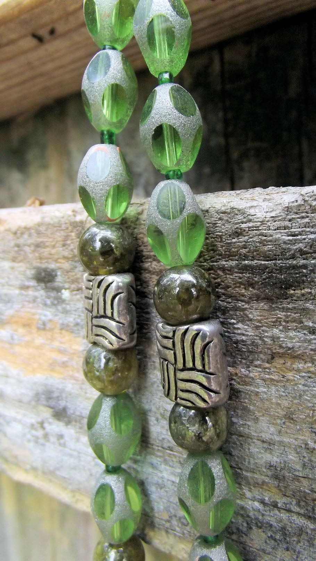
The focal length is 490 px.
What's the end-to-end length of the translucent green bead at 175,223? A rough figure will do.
1 cm
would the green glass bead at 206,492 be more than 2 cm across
no
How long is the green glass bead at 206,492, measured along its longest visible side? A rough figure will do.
1 cm
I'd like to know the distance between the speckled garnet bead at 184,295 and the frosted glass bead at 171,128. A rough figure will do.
2 cm
